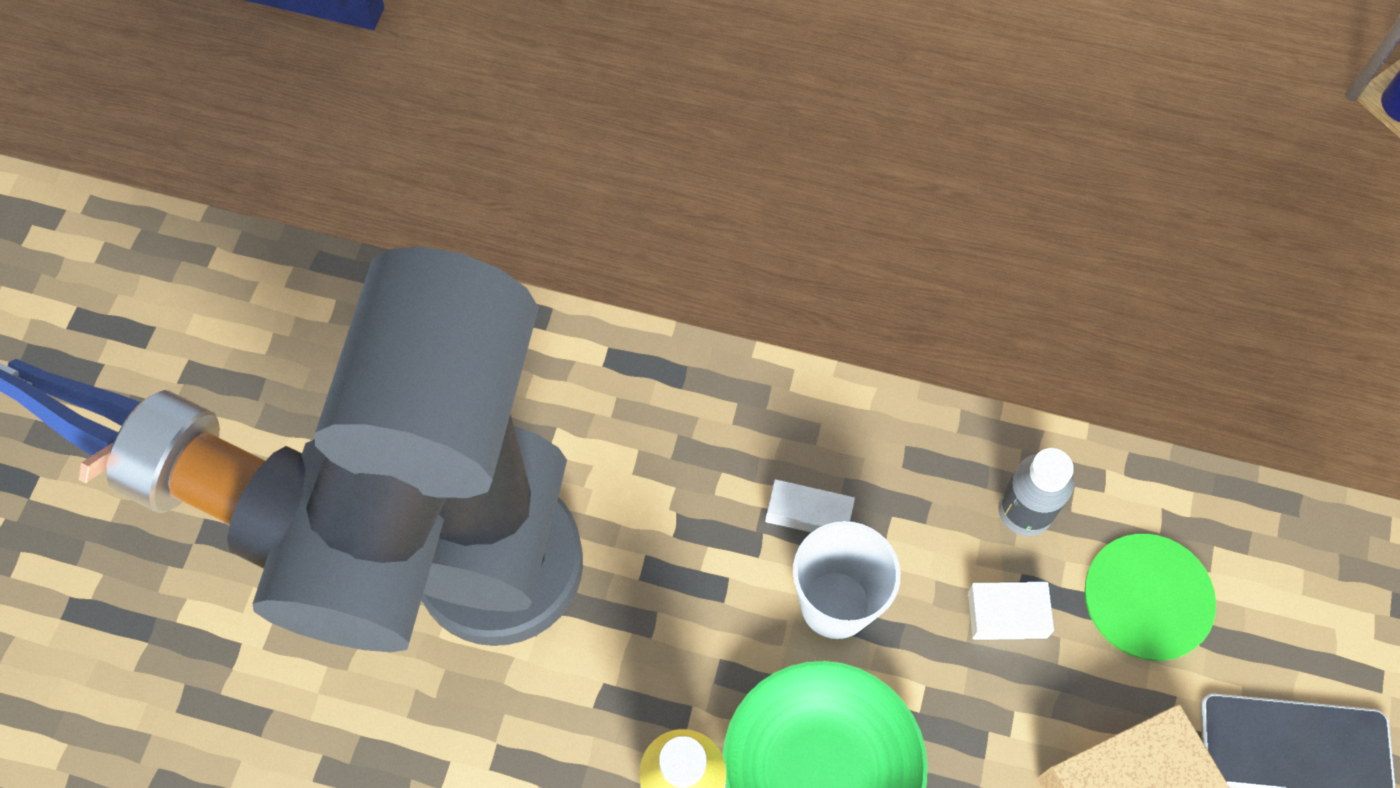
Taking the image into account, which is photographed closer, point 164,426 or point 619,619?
point 164,426

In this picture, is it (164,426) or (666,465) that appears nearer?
(164,426)

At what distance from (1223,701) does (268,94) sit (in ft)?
5.225

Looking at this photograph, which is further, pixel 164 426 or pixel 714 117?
pixel 714 117

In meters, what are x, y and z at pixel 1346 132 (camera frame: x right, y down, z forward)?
(0.940, -0.380, 2.129)

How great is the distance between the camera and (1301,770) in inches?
43.56

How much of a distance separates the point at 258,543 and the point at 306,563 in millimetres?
49

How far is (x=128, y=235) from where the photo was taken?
1294mm

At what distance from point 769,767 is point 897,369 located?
93.9cm

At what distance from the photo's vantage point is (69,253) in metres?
1.286

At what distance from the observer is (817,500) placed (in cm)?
117.7

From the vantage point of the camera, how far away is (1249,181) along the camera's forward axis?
6.867ft

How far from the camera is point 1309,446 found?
1.926 metres

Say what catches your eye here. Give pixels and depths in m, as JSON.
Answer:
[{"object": "bottle", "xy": [682, 762], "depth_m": 0.953}, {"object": "box", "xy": [807, 507], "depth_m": 1.175}]

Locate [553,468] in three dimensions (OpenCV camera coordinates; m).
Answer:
(-0.106, 0.054, 1.058)

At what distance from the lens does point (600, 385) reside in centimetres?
123.9

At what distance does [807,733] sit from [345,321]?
1.719 feet

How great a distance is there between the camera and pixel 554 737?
1118 millimetres
